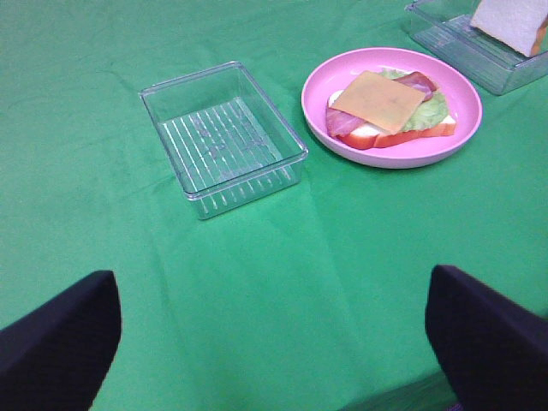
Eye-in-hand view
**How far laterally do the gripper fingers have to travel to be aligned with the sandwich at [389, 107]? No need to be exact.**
right by 144mm

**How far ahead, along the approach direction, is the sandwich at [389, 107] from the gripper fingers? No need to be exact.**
397mm

